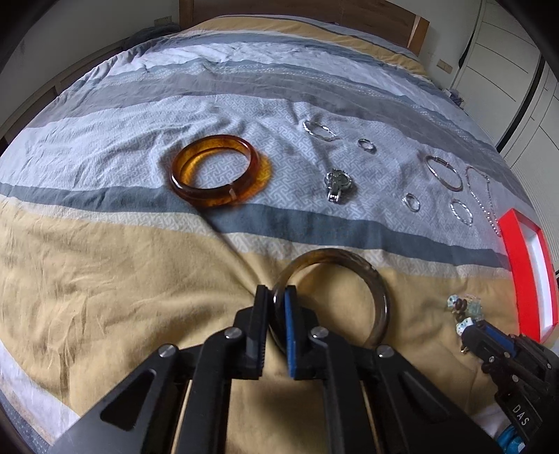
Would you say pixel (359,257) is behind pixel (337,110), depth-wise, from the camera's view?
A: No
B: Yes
A
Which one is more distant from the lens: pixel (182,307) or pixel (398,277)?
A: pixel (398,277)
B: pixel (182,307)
A
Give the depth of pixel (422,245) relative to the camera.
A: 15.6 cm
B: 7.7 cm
A
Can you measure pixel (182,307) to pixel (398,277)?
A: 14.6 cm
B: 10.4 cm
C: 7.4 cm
A
